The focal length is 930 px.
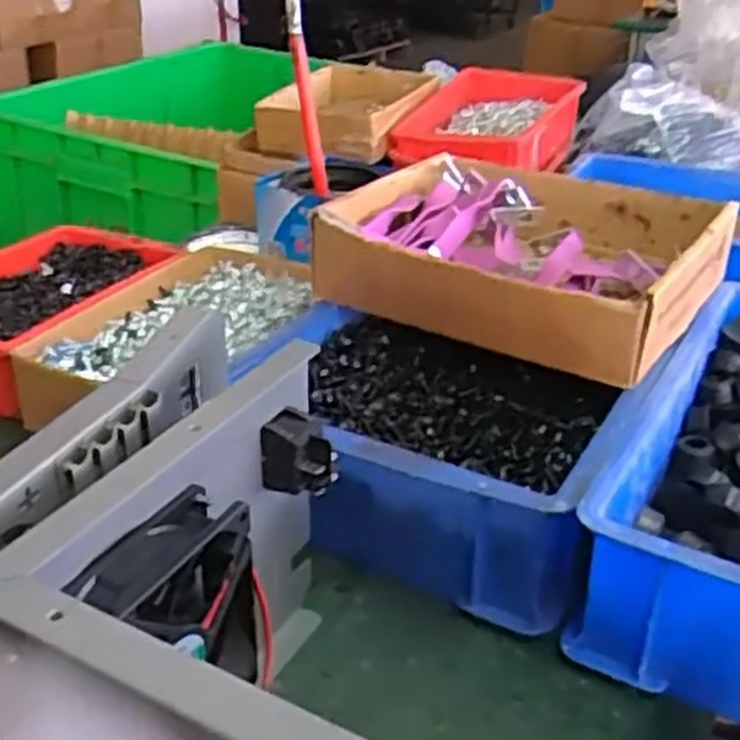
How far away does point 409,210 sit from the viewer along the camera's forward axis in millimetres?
623

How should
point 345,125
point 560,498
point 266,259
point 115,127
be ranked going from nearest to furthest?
point 560,498
point 266,259
point 345,125
point 115,127

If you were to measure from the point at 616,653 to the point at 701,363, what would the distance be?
0.20 meters

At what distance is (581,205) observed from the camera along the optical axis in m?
0.64

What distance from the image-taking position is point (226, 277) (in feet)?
2.33

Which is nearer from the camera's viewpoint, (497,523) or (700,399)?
(497,523)

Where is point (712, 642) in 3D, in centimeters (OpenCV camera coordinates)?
(14.6, 11.6, 40.0)

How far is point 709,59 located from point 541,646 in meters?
0.89

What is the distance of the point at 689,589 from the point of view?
1.263 ft

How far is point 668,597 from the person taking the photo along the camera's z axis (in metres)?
0.39

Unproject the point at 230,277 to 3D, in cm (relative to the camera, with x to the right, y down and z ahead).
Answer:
(-10.7, -7.1, 71.0)

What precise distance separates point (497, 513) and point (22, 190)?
98.8 centimetres

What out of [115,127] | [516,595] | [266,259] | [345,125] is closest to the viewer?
[516,595]

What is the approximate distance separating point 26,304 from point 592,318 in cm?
38.9

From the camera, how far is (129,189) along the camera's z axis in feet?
3.69

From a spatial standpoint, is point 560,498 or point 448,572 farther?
point 448,572

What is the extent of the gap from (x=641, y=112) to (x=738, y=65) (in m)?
0.26

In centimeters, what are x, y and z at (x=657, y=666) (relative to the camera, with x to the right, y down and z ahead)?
(12.5, 13.0, 41.0)

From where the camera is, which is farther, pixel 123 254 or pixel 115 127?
pixel 115 127

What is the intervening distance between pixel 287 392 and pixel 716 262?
31.7 centimetres

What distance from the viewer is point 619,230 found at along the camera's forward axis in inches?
25.15

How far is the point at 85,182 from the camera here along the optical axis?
1.14 meters

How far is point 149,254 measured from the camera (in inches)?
28.39
